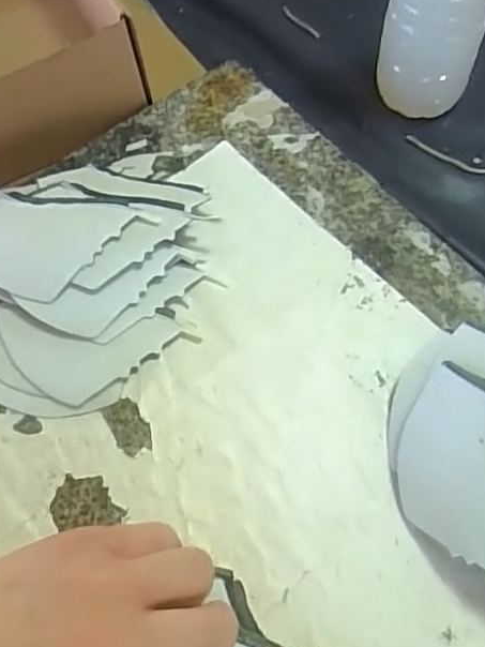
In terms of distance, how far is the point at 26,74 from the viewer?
344mm

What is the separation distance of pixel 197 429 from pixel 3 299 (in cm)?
12.3

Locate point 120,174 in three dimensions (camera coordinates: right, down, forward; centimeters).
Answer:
(-7.2, -9.1, 36.9)

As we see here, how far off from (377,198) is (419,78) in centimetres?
10.0

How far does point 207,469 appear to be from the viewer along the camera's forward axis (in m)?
0.304

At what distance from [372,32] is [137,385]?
0.340m

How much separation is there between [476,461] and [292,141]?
0.228m

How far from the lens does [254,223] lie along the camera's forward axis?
35.9 centimetres

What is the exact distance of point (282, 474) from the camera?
299mm

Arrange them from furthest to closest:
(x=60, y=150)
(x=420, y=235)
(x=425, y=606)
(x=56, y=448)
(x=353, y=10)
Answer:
(x=353, y=10) → (x=60, y=150) → (x=420, y=235) → (x=56, y=448) → (x=425, y=606)

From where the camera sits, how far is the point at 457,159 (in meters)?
0.401

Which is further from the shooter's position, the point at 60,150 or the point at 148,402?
the point at 60,150

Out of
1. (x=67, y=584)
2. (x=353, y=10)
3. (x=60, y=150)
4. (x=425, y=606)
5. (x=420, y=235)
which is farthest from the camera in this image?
(x=353, y=10)

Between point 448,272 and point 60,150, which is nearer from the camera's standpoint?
point 448,272

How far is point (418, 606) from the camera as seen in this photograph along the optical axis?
0.894 feet

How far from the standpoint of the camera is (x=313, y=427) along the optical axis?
0.307 meters

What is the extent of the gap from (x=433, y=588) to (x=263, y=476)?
92 mm

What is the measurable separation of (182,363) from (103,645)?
0.460ft

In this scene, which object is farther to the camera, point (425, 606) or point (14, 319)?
point (14, 319)

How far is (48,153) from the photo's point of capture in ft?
1.316

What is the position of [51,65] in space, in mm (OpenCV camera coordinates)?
(-107, -146, 347)

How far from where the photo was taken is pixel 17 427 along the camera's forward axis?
31.8cm

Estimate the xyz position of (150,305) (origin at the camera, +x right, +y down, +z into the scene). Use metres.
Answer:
(-0.049, -0.010, 0.331)
